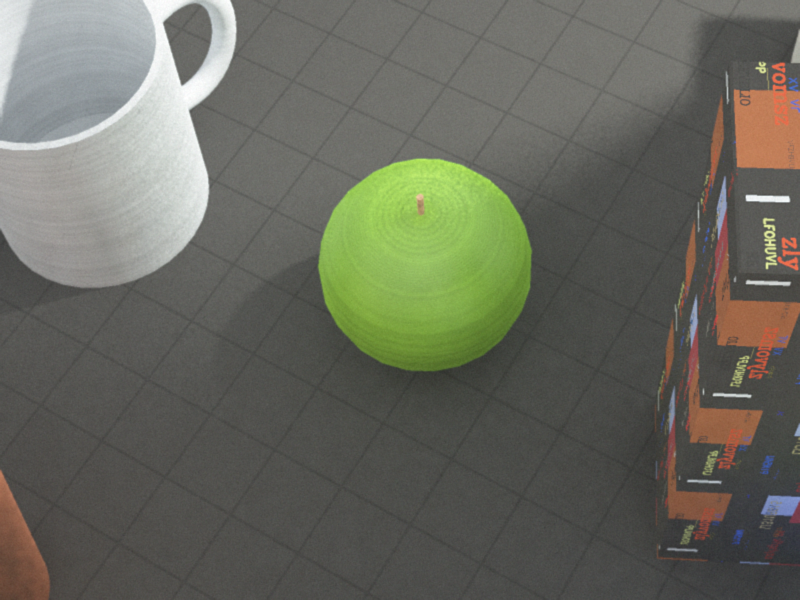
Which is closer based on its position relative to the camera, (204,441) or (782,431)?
(782,431)

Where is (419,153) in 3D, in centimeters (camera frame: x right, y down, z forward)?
(0.8, -6.3, 64.4)

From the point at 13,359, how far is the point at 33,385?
0.050 feet

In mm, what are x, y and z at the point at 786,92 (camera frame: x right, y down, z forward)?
(102, -55, 392)

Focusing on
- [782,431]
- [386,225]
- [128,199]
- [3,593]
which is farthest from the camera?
[128,199]

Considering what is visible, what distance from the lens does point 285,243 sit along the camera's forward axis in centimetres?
62.5

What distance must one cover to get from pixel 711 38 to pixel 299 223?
20.3cm

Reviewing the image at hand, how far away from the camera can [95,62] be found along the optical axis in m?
0.628

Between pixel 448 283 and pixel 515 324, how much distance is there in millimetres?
74

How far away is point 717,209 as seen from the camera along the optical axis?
1.351ft

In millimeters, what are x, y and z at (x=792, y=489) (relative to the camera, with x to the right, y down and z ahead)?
(127, 61, 483)

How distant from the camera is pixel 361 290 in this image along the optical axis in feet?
1.777

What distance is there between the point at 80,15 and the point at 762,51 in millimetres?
295

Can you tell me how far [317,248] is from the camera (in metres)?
0.623

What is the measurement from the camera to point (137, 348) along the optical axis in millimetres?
605

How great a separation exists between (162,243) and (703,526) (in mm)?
245

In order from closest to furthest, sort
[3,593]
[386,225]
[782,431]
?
[782,431] < [3,593] < [386,225]

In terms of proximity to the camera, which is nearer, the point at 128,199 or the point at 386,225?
the point at 386,225

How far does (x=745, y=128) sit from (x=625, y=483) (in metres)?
0.211

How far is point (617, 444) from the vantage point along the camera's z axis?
573mm

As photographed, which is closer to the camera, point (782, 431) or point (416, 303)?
point (782, 431)

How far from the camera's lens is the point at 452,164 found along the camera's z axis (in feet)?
1.852

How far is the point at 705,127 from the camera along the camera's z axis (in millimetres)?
643
